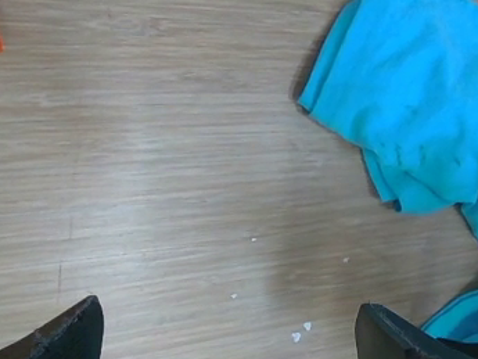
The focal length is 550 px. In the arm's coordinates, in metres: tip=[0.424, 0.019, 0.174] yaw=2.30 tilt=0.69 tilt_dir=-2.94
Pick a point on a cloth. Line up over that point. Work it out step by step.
Cloth: at (460, 117)
Where the gripper would land: (120, 194)
Error right in the picture: about 0.196 m
Error up in the picture: about 0.038 m
Picture right, in the arm's axes = (cos(yaw), sin(yaw)) = (cos(2.30), sin(2.30)) = (-0.666, 0.746)
Picture up, in the arm's axes = (-sin(yaw), cos(yaw)) = (-0.746, -0.666)
Move = error right * picture right + error up * picture up = 0.196 * (-0.666, 0.746) + 0.038 * (-0.746, -0.666) = (-0.159, 0.121) m
Target = tip + move = (0.424, 0.019) + (-0.159, 0.121) = (0.265, 0.140) m
Length of the move = sqrt((-0.159)^2 + 0.121^2) = 0.200 m
Already lined up (within 0.02 m)? 0.200 >= 0.02, so no
